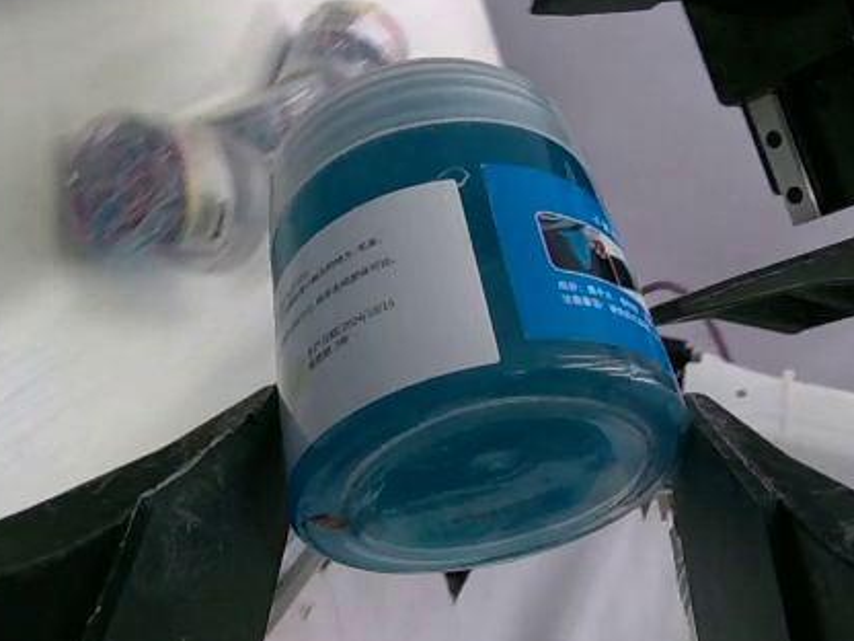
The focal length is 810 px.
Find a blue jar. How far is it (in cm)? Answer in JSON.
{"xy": [481, 393], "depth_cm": 10.5}
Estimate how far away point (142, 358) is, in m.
0.332
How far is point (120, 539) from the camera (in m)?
0.083
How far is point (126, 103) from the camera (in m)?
0.335
